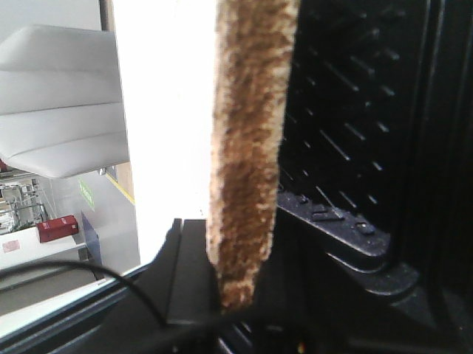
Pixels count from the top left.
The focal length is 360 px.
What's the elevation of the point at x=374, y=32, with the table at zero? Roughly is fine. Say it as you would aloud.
Five centimetres.

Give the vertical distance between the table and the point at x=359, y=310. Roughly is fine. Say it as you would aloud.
Ten centimetres.

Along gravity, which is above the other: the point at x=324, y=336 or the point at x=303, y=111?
The point at x=324, y=336.

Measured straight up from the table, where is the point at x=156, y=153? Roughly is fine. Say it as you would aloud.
Zero centimetres.

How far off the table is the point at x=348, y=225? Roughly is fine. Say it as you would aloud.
Five centimetres.

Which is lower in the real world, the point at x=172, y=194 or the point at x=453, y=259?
The point at x=172, y=194.

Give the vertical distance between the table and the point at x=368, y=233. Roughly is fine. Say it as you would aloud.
Five centimetres.

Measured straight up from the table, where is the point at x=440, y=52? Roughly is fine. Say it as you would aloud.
Five centimetres.

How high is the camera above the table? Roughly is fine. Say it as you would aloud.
Fifteen centimetres.

